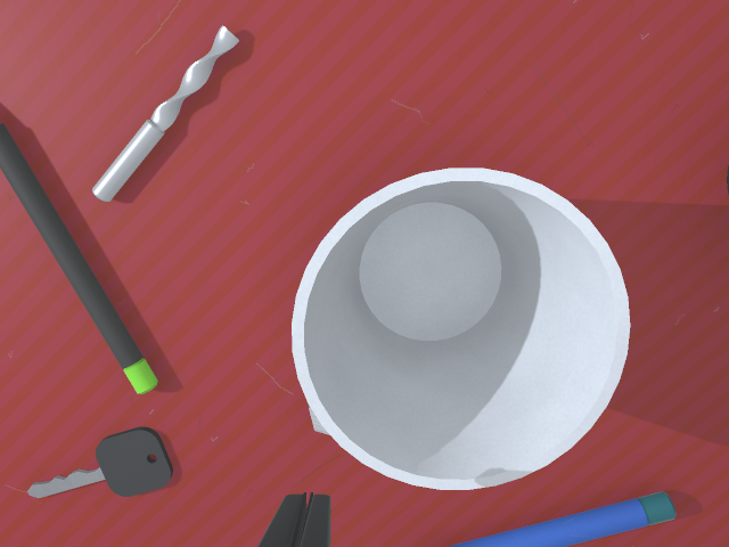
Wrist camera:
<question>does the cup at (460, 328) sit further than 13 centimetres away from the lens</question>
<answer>Yes</answer>
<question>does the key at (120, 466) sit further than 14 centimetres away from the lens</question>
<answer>Yes</answer>
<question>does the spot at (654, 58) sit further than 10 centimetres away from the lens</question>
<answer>Yes</answer>
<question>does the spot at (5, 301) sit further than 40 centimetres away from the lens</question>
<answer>No</answer>
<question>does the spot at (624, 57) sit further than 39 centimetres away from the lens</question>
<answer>No</answer>
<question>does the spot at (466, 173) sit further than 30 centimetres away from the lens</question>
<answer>No</answer>
